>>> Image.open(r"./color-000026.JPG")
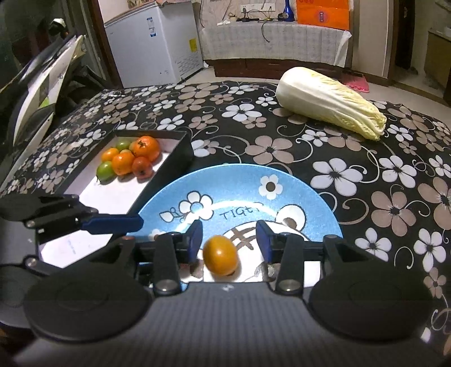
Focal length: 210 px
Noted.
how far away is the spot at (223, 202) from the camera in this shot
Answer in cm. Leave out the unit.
23.6
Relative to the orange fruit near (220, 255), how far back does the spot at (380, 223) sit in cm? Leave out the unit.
2.7
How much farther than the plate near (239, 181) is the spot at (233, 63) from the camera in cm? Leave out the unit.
144.3
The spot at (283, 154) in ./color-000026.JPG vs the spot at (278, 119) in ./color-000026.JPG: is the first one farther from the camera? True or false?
False.
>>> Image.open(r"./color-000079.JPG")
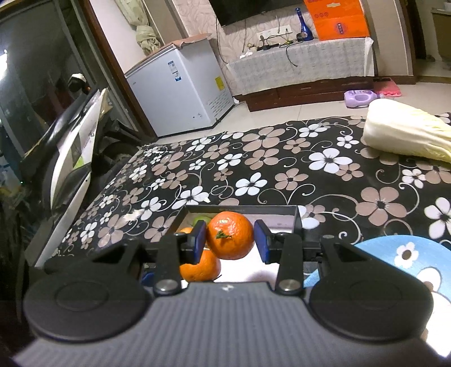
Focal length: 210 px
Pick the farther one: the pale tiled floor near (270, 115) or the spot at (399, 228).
pale tiled floor near (270, 115)
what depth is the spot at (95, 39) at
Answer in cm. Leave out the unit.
155.5
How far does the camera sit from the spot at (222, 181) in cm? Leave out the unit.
39.7
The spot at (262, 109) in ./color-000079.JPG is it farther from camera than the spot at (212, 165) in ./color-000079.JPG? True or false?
True.
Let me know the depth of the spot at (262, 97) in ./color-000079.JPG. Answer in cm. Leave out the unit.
174.5
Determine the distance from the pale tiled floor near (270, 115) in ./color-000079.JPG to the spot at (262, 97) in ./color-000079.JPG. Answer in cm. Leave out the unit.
20.1
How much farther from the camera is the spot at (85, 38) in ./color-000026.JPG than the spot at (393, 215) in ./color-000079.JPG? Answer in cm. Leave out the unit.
134.1
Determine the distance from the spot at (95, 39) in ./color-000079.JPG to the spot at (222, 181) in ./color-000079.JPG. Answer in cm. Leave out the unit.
233.5
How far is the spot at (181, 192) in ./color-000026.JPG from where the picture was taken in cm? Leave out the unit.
23.3
